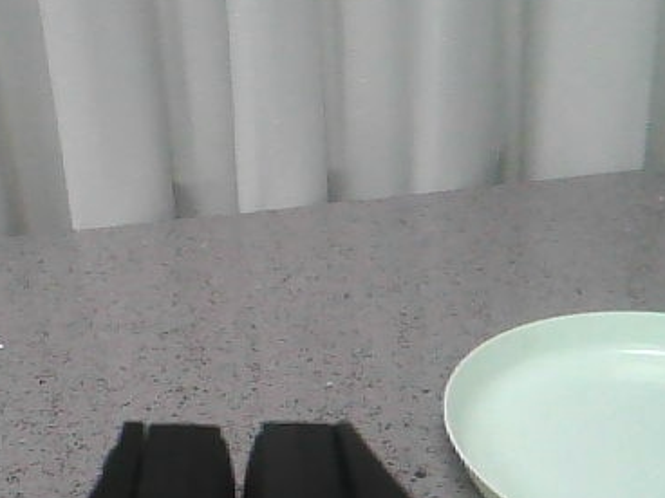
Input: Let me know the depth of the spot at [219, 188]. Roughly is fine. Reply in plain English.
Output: The depth is 72 centimetres.
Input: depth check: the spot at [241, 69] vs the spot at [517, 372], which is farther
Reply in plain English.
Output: the spot at [241, 69]
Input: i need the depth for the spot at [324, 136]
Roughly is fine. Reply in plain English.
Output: It's roughly 70 centimetres from the lens.
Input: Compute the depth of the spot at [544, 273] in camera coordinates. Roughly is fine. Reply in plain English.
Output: I'd estimate 56 centimetres.
